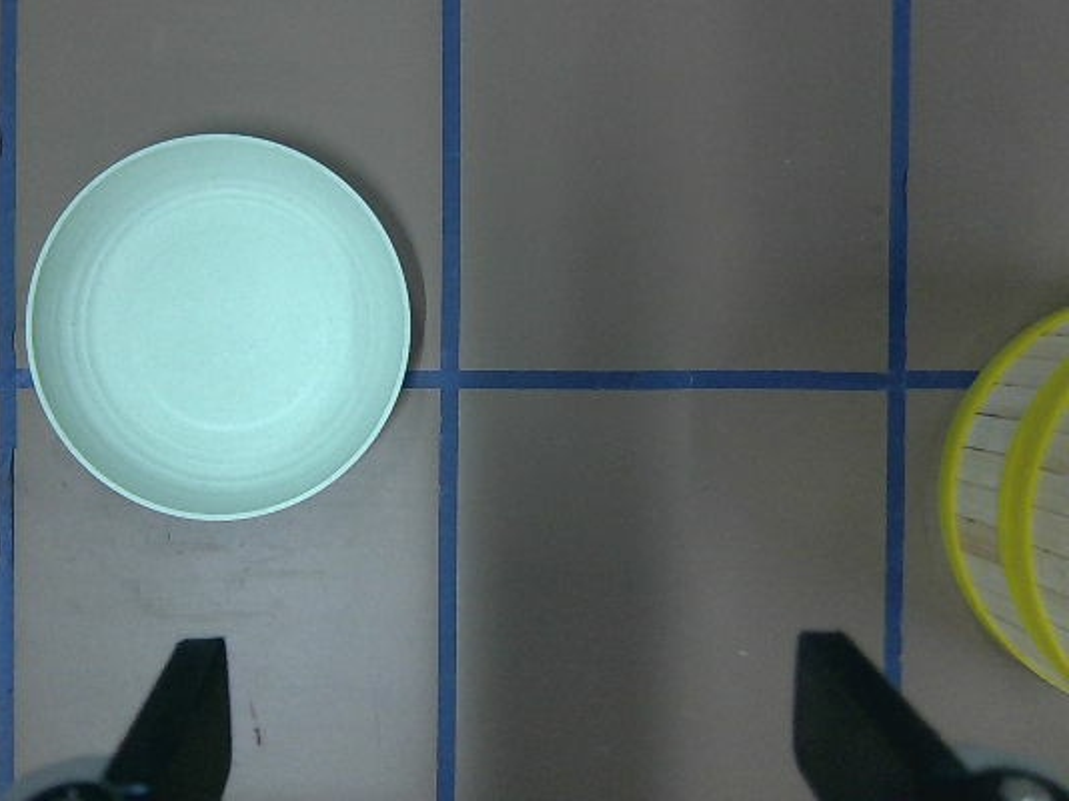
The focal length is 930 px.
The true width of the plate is 0.201 metres.
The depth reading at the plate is 0.506 metres.
